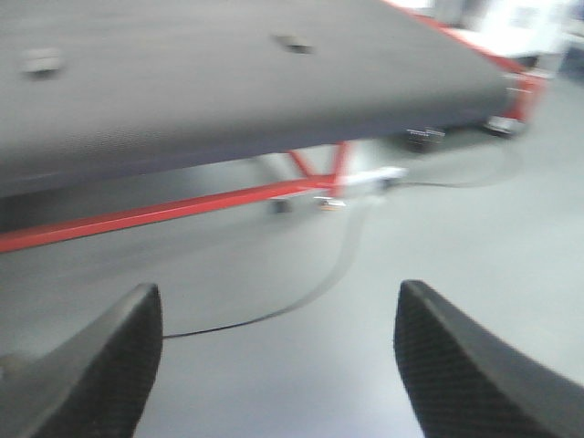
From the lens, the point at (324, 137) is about 71 cm away.
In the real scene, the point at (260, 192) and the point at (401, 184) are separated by 51 cm, point to point.
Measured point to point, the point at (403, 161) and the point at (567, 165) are 102 cm apart.
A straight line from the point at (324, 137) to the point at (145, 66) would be 32 cm long.
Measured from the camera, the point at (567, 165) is 221 cm away.
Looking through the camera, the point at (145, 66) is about 75 cm away.
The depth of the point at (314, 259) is 155 cm.
